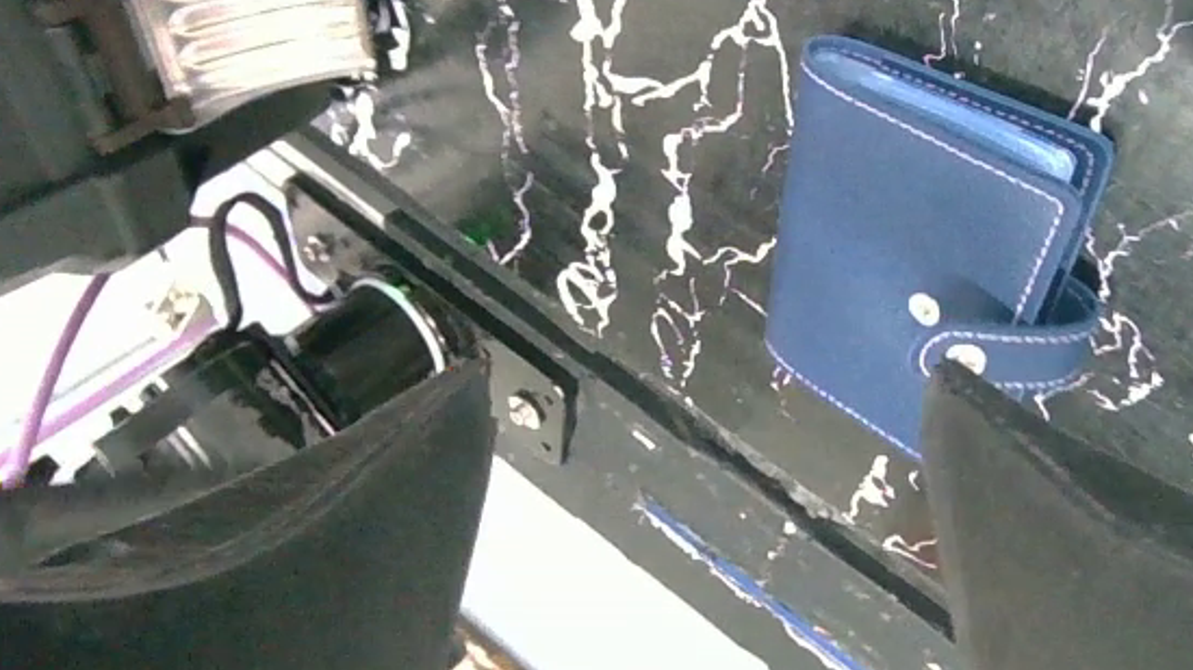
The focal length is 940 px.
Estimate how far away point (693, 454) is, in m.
0.399
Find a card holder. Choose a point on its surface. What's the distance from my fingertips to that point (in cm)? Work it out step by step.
Where the fingertips would meet: pixel (703, 375), depth: about 14.9 cm
Card holder: pixel (933, 217), depth: about 22.7 cm
Forward = object depth - fingertip depth = 22.7 - 14.9 = 7.8 cm
Right of the fingertips: about 5.5 cm
Down from the fingertips: about -2.8 cm
Distance = sqrt(forward^2 + right^2 + down^2) = sqrt(7.8^2 + 5.5^2 + (-2.8)^2) = 9.9 cm
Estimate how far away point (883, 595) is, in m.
0.368
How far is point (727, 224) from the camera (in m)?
0.299
